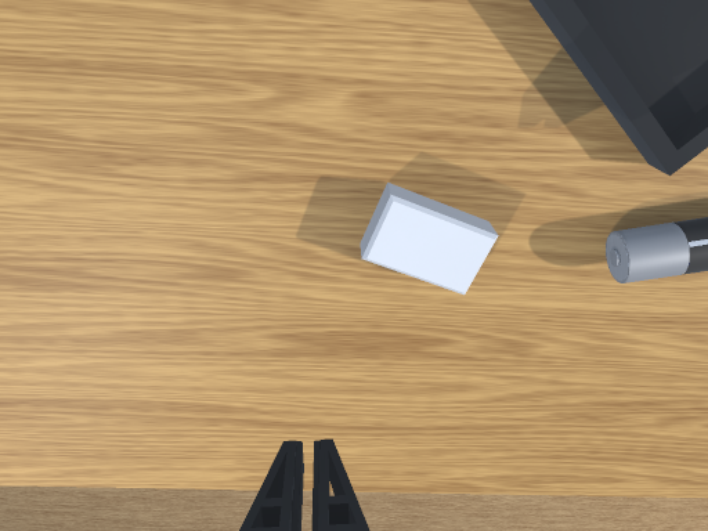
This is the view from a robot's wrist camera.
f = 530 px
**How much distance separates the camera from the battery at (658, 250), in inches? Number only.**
7.9

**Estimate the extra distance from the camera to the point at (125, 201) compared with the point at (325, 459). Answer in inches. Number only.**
2.9

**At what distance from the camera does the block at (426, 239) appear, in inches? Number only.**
7.9

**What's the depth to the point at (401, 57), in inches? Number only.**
7.3

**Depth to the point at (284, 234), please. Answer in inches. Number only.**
8.5

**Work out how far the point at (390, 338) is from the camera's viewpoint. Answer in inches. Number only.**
9.4

